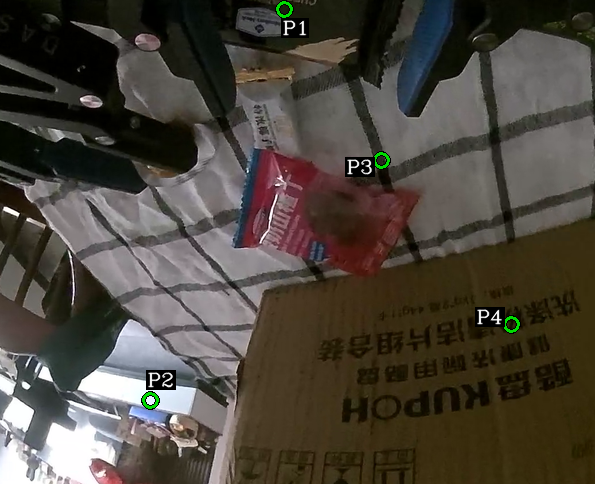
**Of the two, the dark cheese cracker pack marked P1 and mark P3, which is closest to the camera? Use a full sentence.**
Of the dark cheese cracker pack marked P1 and mark P3, the one in front from the camera's view is the dark cheese cracker pack marked P1.

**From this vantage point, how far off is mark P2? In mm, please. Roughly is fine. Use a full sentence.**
The distance from the camera to mark P2 is 2031 mm.

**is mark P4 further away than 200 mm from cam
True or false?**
False

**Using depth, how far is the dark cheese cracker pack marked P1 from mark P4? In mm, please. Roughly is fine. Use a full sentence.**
The dark cheese cracker pack marked P1 and mark P4 are 164 mm apart.

